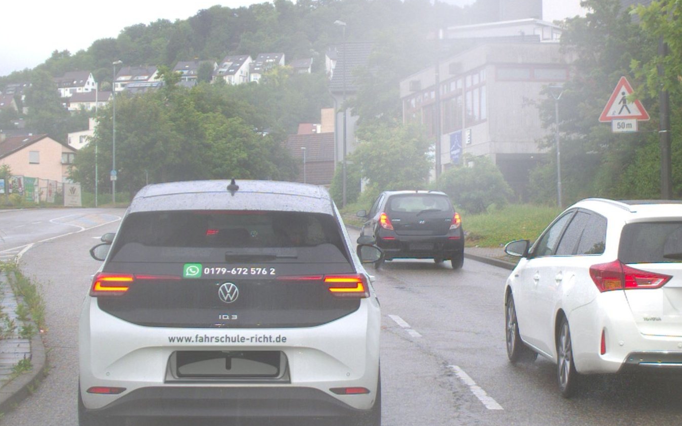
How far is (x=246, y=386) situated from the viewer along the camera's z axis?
914cm

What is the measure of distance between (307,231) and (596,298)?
3.20 metres

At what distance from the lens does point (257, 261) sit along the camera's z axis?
9284 millimetres

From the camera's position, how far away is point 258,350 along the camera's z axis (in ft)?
30.1

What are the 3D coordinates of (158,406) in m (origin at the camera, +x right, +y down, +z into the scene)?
(-0.97, 1.02, 9.23)

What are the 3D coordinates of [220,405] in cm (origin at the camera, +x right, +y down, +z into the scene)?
(-64, 101, 917)

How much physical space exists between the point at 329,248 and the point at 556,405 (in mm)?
3920

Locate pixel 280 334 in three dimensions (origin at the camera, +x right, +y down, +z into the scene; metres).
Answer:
(-0.32, 0.64, 9.23)

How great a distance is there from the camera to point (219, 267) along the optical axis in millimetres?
9377

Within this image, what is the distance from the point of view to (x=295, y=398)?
30.1ft

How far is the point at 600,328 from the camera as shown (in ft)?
38.4

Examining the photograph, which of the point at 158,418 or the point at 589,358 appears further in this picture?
the point at 589,358

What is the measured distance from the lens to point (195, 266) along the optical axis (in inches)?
369

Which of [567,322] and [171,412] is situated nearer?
[171,412]

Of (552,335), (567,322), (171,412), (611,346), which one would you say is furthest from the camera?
(552,335)

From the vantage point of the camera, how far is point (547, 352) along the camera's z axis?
13898 mm

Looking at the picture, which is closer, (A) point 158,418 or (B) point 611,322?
(A) point 158,418

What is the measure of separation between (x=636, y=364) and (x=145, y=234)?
11.8ft

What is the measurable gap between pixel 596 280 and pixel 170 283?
3.99 metres

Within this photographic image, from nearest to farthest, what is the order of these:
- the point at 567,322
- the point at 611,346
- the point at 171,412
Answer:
the point at 171,412 → the point at 611,346 → the point at 567,322

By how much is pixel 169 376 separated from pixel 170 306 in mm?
372

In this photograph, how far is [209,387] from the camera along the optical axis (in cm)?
913

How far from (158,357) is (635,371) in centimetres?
362
